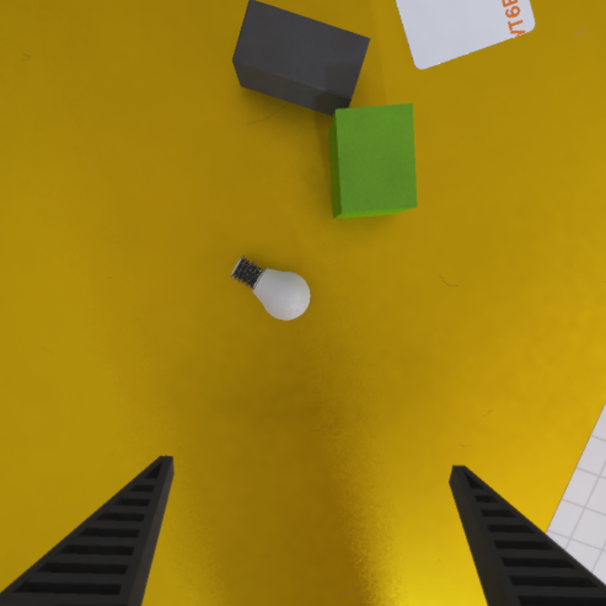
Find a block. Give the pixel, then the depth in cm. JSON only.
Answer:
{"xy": [298, 58], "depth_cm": 20.5}

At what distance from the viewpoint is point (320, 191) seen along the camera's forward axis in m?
0.245

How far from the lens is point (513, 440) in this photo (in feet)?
0.848

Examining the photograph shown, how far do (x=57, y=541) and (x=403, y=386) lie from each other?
0.185m

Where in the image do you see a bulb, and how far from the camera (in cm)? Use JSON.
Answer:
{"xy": [274, 289], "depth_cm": 23.0}

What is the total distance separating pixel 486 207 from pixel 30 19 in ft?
0.710

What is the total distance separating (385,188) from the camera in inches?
7.93

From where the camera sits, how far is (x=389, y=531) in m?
0.263

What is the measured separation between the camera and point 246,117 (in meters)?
0.241

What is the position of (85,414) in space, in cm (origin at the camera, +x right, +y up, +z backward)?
(-10.3, -5.3, -25.4)

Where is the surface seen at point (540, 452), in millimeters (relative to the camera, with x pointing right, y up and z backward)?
(113, -72, -259)

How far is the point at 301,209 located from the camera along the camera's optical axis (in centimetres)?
24.6

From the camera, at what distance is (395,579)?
0.265m

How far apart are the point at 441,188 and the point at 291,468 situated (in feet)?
0.486

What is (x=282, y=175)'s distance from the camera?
24.4 cm
